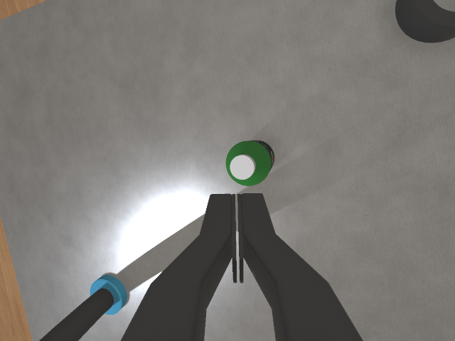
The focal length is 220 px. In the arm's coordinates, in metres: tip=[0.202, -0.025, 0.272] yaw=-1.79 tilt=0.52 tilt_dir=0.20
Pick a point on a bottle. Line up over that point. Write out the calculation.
Bottle: at (247, 164)
Where the gripper would land: (274, 154)
Error right in the image ≈ -0.025 m
Error up in the image ≈ -0.002 m
Image right, in the arm's axes = (cos(yaw), sin(yaw)) = (cos(-1.79), sin(-1.79)) = (-0.217, -0.976)
Image up, in the arm's axes = (-sin(yaw), cos(yaw)) = (0.976, -0.217)
Move = error right × image right + error up × image up = -0.025 × (-0.217, -0.976) + (-0.002) × (0.976, -0.217) = (0.003, 0.025) m
New position = tip + move = (0.202, -0.025) + (0.003, 0.025) = (0.205, 0.000) m
Distance to move = √(0.003² + 0.025²) = 0.025 m
Lined up before the move (within 0.02 m)? 0.025 ≥ 0.02, so no
